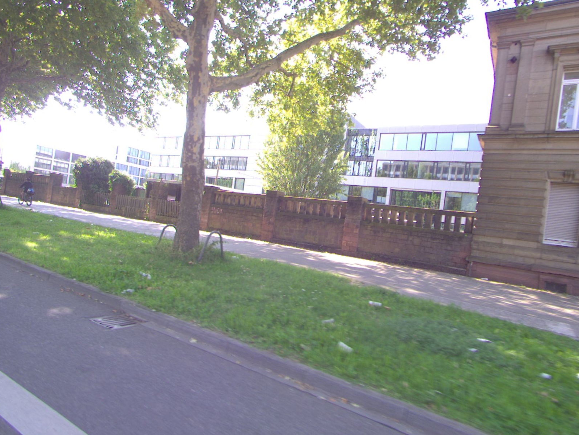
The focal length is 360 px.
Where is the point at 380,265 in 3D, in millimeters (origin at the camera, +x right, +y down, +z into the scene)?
(3560, 1807, 13743)

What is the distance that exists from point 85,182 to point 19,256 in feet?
78.4

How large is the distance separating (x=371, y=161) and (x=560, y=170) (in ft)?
136

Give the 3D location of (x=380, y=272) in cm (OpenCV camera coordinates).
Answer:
(302, 174, 1158)

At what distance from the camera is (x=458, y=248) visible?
1349 cm

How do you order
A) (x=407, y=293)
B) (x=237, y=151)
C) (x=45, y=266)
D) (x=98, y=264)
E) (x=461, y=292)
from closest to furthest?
(x=45, y=266), (x=98, y=264), (x=407, y=293), (x=461, y=292), (x=237, y=151)

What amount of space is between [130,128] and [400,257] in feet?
59.4

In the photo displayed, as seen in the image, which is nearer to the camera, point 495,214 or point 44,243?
point 44,243

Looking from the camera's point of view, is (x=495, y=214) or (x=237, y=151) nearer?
(x=495, y=214)

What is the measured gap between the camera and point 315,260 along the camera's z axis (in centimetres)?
1271

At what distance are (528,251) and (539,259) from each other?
0.44m

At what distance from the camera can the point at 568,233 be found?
465 inches

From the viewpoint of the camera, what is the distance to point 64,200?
3046 centimetres

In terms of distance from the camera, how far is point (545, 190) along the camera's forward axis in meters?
12.1

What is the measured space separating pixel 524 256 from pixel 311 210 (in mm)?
9185

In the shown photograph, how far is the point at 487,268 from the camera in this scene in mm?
12807

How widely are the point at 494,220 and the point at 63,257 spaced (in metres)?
13.4

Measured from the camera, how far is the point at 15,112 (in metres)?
32.0

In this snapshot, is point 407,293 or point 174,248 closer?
point 407,293

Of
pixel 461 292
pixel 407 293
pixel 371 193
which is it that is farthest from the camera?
pixel 371 193

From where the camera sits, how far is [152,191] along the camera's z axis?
2395 centimetres

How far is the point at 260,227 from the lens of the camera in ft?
62.2

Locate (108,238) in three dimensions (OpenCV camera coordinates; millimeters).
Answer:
(-5719, 653, 11655)
